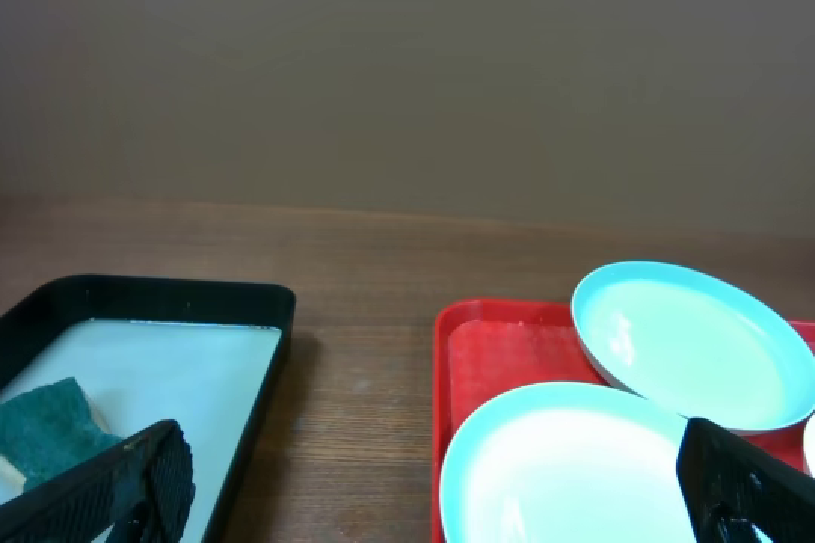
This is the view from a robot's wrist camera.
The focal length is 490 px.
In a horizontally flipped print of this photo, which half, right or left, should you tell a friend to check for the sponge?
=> right
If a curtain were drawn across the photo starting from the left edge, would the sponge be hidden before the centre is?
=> yes
